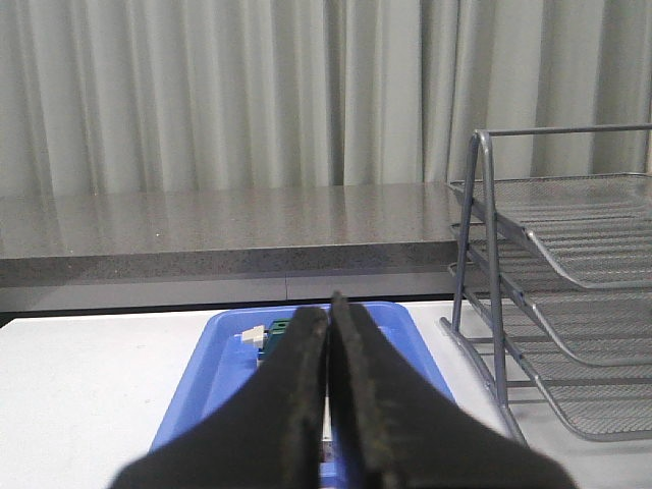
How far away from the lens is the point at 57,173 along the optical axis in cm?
130.3

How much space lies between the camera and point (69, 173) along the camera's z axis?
1325mm

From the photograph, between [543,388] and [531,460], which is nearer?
[531,460]

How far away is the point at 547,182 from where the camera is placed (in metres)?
0.703

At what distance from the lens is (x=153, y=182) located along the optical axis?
1.356 meters

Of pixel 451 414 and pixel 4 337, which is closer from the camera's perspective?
pixel 451 414

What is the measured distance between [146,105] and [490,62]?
89.2 centimetres

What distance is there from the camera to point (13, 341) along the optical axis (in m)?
0.690

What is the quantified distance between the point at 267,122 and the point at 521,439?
100.1 centimetres

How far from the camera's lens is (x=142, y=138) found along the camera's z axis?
4.393 feet

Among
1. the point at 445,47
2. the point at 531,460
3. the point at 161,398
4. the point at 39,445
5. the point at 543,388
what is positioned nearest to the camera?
the point at 531,460

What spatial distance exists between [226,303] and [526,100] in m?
0.922

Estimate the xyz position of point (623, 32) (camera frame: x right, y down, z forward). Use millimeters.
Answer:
(729, -466, 1235)

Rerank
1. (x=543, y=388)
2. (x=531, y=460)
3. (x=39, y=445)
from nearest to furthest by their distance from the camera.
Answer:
(x=531, y=460), (x=543, y=388), (x=39, y=445)

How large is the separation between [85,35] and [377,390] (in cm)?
139.4

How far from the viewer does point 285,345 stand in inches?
3.94

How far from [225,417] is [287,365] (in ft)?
0.065

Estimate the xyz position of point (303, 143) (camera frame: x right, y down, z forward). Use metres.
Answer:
(-0.062, -0.207, 1.311)

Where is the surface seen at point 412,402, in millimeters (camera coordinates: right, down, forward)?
(13, 27, 75)

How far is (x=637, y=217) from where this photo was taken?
23.25 inches

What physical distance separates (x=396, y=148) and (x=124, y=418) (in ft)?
3.133

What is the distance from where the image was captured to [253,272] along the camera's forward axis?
0.763 m

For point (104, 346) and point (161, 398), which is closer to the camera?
point (161, 398)
